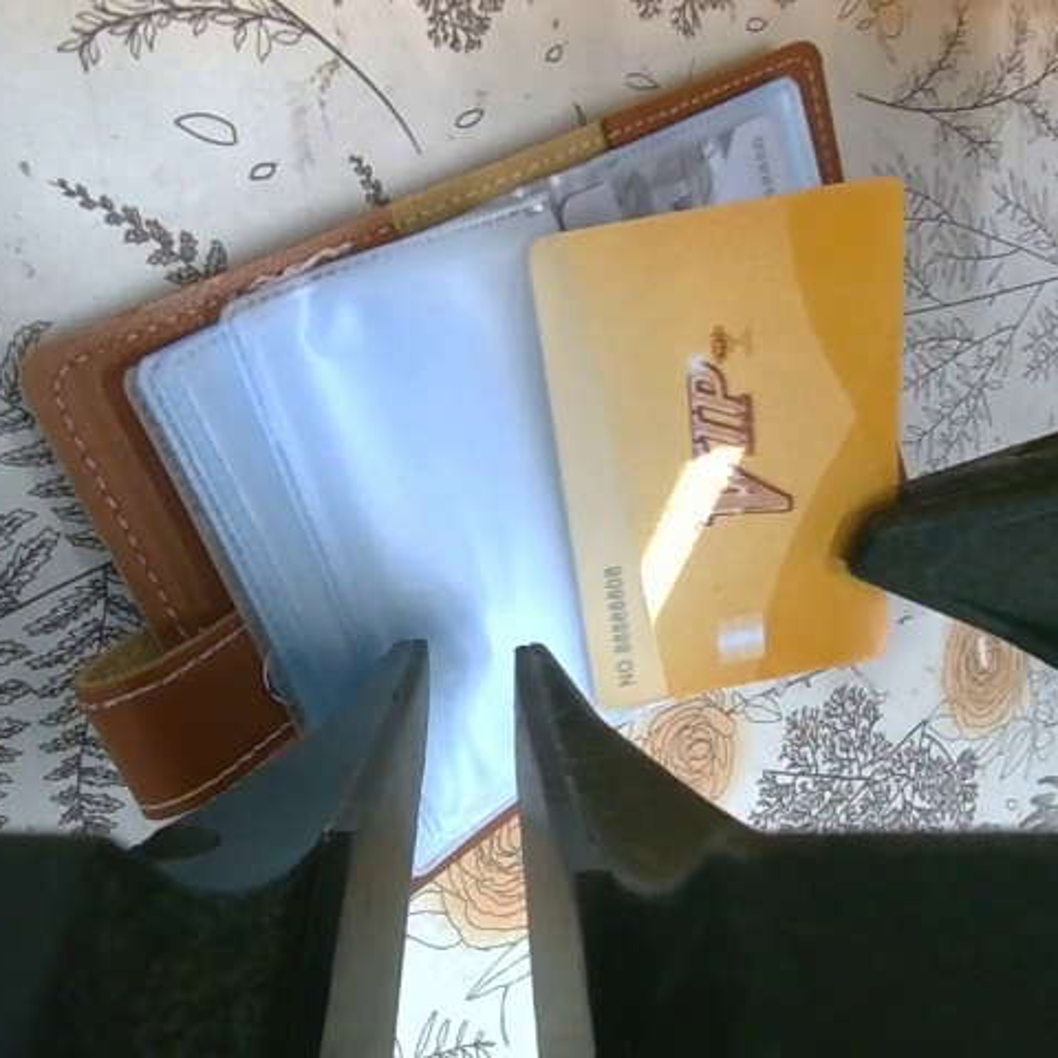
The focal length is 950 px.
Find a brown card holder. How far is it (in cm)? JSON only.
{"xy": [190, 721], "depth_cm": 12.8}
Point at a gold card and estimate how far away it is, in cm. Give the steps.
Pixel: (724, 307)
Endpoints: (562, 471), (896, 422)
Span in the image = sqrt((896 - 562)^2 + (471 - 422)^2) = 338 px
Physical span: about 5.4 cm
Depth = focal length * physical span / span in the image = 950 * 5.4 / 338 = 15.2 cm
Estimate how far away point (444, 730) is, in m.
0.153
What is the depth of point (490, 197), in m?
0.151
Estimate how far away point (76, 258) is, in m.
0.127
